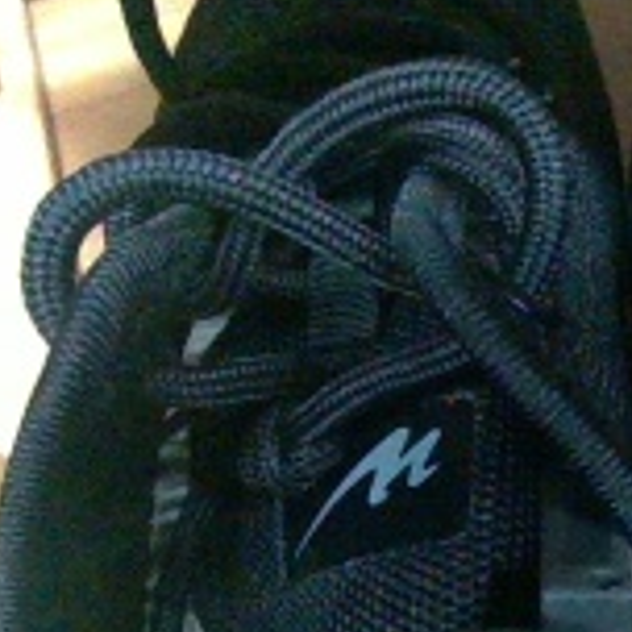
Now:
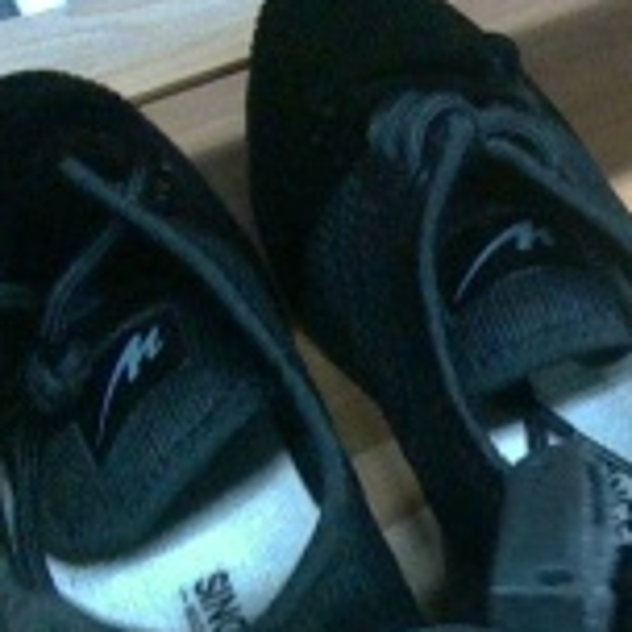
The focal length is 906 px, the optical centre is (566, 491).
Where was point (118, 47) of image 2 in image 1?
out of view
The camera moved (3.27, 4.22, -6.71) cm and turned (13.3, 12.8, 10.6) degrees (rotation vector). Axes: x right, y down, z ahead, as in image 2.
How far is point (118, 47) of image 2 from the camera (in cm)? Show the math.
Match in image 1: out of view, so can't triangulate
Depth by eye ≈ 35.3 cm
